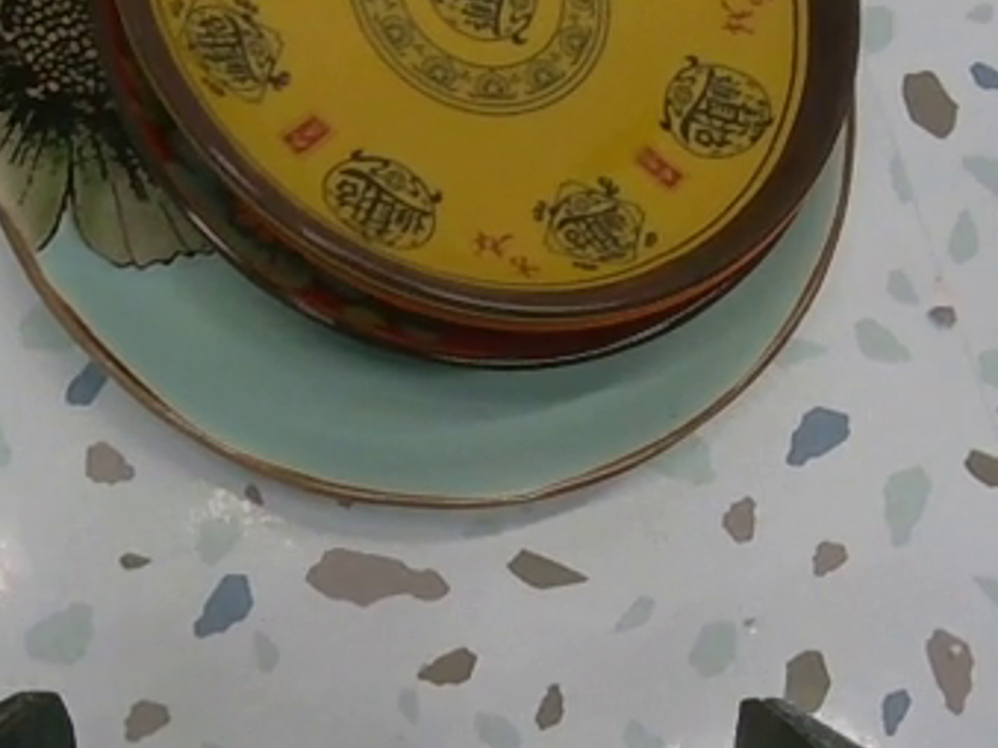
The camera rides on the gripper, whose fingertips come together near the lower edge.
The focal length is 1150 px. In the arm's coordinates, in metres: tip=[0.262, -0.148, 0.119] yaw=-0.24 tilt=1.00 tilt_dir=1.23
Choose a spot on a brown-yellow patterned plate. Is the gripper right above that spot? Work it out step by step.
Brown-yellow patterned plate: at (519, 66)
Going straight down, the gripper lands at: (342, 715)
Error right in the image ≈ 0.030 m
Error up in the image ≈ 0.129 m
Image right, in the arm's axes = (cos(yaw), sin(yaw)) = (cos(-0.24), sin(-0.24)) = (0.971, -0.238)
Image up, in the arm's axes = (-sin(yaw), cos(yaw)) = (0.238, 0.971)
Move = error right × image right + error up × image up = 0.030 × (0.971, -0.238) + 0.129 × (0.238, 0.971) = (0.060, 0.118) m
Target = tip + move = (0.262, -0.148) + (0.060, 0.118) = (0.322, -0.030) m
Distance to move = √(0.060² + 0.118²) = 0.132 m
Lined up (within 0.02 m)? 0.132 ≥ 0.02, so no
